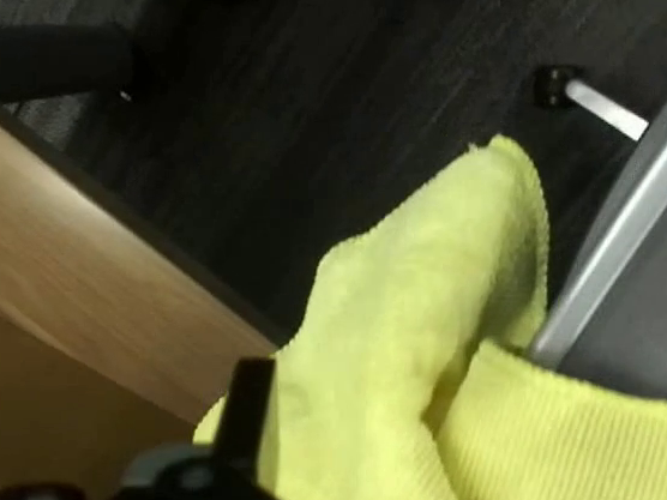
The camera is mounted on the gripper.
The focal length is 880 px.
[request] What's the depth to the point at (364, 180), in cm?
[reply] 132.1cm
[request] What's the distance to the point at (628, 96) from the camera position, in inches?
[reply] 47.5in
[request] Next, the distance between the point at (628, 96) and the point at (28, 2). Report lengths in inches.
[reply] 35.8in
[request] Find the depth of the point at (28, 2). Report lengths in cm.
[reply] 138.3cm
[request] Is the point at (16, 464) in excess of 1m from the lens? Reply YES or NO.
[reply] NO
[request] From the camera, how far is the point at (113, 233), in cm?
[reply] 61.5cm
